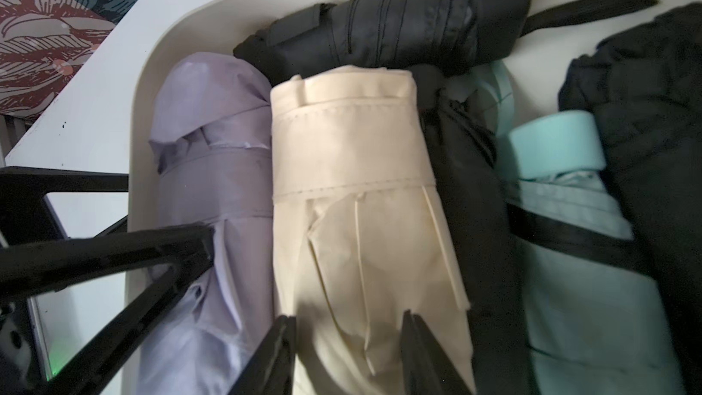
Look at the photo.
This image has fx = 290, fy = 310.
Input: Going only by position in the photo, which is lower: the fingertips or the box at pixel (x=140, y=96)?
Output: The fingertips.
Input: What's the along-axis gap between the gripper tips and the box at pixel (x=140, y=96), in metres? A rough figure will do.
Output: 0.10 metres.
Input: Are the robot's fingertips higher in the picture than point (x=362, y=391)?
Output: Yes.
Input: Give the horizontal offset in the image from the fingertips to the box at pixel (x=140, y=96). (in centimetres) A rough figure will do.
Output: 12 centimetres left.
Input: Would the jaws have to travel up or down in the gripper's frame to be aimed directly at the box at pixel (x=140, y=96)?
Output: Up.
